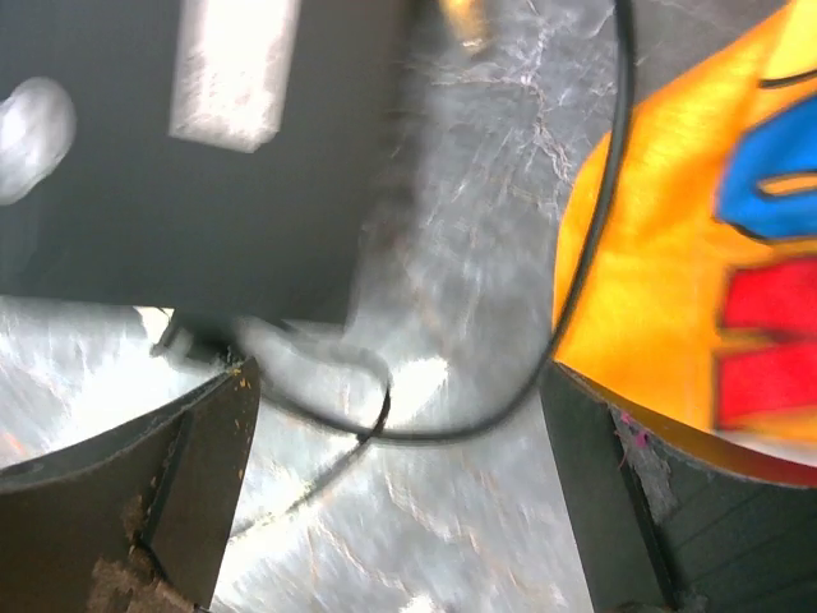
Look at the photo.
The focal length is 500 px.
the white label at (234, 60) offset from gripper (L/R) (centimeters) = 4.5 left
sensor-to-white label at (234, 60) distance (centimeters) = 13.6
